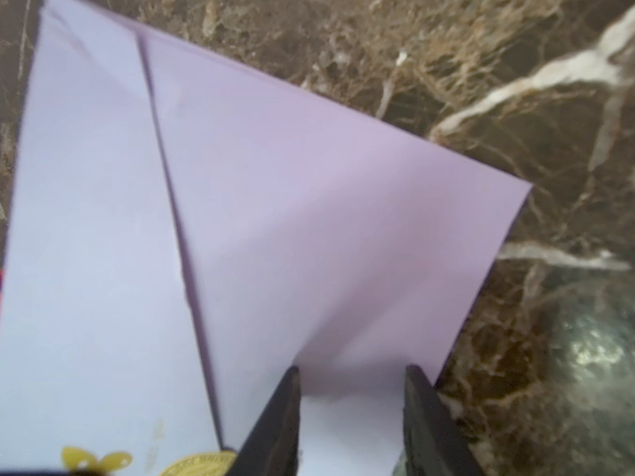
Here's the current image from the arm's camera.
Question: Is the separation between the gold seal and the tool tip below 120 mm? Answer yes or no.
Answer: Yes

